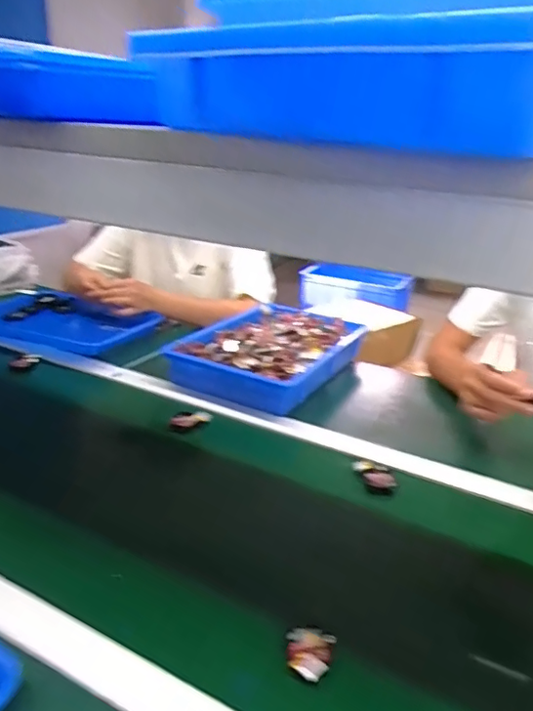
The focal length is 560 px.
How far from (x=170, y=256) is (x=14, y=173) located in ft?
1.337

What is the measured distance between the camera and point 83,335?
1215 mm

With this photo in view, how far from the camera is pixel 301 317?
1064 millimetres

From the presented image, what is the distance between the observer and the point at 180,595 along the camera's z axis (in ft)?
3.479

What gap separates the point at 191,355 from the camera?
91.8 centimetres

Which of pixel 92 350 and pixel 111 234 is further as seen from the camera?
pixel 111 234

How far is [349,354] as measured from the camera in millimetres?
1020

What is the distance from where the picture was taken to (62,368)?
100.6cm

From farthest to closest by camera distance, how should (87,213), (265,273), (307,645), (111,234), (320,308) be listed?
1. (320,308)
2. (111,234)
3. (265,273)
4. (87,213)
5. (307,645)

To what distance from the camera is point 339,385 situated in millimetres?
1031

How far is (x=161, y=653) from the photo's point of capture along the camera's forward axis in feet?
3.508

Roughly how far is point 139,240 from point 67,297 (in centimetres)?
20.3

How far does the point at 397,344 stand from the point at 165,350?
1.825 meters

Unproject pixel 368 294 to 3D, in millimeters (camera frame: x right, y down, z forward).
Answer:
(528, -316, 2897)

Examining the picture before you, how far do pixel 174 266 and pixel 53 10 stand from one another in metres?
1.645

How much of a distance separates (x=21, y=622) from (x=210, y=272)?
83.4 cm

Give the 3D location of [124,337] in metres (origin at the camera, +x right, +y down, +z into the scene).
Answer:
(-0.272, -0.035, 1.071)

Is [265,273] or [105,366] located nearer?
[105,366]

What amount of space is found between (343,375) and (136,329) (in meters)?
0.408

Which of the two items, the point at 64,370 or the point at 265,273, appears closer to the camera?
the point at 64,370

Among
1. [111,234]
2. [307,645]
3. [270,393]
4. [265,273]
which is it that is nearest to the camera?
[307,645]

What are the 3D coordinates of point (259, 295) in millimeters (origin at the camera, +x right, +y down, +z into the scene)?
(-16, -132, 1227)

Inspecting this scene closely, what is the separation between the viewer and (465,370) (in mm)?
796
